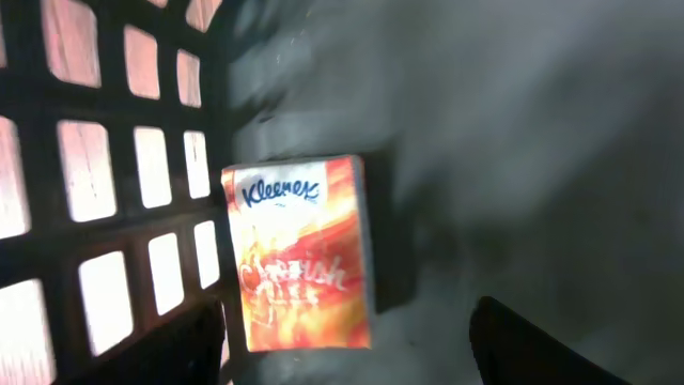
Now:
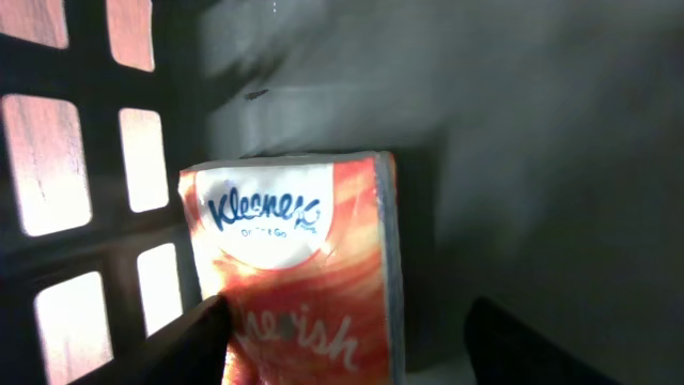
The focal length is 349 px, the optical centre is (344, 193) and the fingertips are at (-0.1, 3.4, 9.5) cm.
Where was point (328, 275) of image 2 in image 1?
[324, 230]
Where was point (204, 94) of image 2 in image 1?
[231, 120]
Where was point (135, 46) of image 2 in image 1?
[190, 91]
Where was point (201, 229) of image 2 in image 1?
[235, 207]
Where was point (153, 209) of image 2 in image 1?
[203, 196]
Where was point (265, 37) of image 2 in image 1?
[271, 81]
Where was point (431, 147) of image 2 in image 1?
[387, 151]
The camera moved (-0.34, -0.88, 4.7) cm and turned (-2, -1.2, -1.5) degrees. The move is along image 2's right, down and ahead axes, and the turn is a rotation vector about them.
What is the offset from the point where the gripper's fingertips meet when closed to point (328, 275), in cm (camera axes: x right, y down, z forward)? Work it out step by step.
Match in image 1: (324, 230)
Lens distortion: small
With the camera's turn undone = (324, 230) rotated by (2, 1.2, 1.5) degrees = (331, 217)
Parallax in y = 217 - 275 = -58 px
Pixels from centre = 217 - 193 = 24 px
Depth = (focal length · move down - pixels from centre · move ahead) / parallax = (349 · (-0.88) - 24 · 4.7) / (-58) = (-307.12 - 112.8) / (-58) = -419.92 / (-58) = 7.2 cm
Right of the camera = (x - centre x) · depth / focal length = (328 - 344) · 7.2 / 349 = -0.3 cm
Down from the camera = (y - centre y) · depth / focal length = (275 - 193) · 7.2 / 349 = 1.7 cm
From the fingertips = (right, down, depth) - fingertips = (-0.3, 1.7, 7.2) - (-0.1, 3.4, 9.5) = (-0.2, -1.7, -2.3) cm
Between the fingers? no
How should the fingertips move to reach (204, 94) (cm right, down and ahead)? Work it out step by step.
Match in image 1: (231, 120)
Lens distortion: small
With the camera's turn undone = (231, 120) rotated by (2, 1.2, 1.5) degrees = (240, 105)
Parallax in x = 240 - 204 = 36 px
Pixels from centre = 240 - 344 = -104 px
Depth = (focal length · move right - pixels from centre · move ahead) / parallax = (349 · (-0.34) - (-104) · 4.7) / 36 = (-118.66 - (-488.8)) / 36 = 370.14 / 36 = 10.3 cm
Right of the camera = (x - centre x) · depth / focal length = (204 - 344) · 10.3 / 349 = -4.1 cm
Down from the camera = (y - centre y) · depth / focal length = (94 - 193) · 10.3 / 349 = -2.9 cm
From the fingertips = (right, down, depth) - fingertips = (-4.1, -2.9, 10.3) - (-0.1, 3.4, 9.5) = (-4.0, -6.3, 0.8) cm
Between the fingers? no
